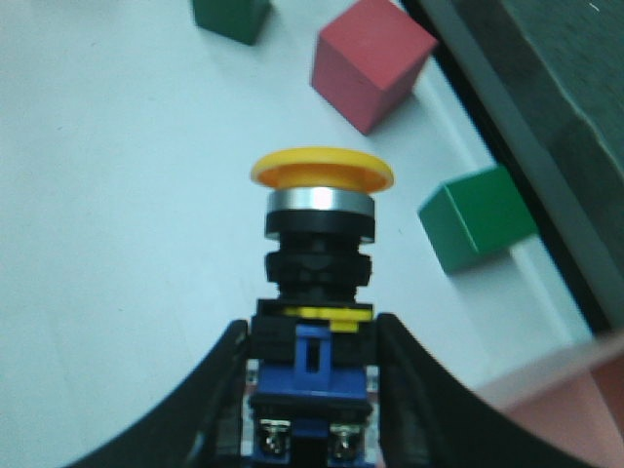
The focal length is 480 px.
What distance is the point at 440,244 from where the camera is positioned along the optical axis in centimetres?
32.9

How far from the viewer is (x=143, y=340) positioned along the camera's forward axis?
0.973 feet

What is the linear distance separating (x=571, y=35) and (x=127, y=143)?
299 mm

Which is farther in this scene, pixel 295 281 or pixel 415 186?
pixel 415 186

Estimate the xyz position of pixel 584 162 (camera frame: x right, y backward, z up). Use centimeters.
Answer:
(16.6, -29.2, 3.6)

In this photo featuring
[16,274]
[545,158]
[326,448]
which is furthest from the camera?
[545,158]

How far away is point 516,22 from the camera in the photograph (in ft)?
0.988

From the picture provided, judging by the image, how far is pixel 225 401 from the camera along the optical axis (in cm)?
8.4

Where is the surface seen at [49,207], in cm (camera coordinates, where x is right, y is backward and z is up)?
(-16.9, -31.5, 1.0)

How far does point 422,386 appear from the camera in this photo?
81 mm

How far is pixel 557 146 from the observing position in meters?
0.307

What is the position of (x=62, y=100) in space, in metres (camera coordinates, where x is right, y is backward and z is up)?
(-0.173, -0.340, 0.085)

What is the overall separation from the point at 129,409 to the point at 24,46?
0.870 ft

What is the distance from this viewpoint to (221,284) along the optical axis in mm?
314

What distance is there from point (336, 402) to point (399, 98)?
31.7 cm

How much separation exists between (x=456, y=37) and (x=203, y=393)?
1.145ft

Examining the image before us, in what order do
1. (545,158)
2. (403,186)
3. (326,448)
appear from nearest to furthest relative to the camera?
(326,448), (545,158), (403,186)

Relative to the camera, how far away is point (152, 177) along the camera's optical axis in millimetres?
331

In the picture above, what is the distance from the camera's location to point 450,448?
0.064 meters

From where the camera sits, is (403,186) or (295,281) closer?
(295,281)

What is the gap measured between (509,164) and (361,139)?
117mm

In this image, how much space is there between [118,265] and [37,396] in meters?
0.086

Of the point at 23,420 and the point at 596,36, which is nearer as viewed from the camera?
the point at 23,420
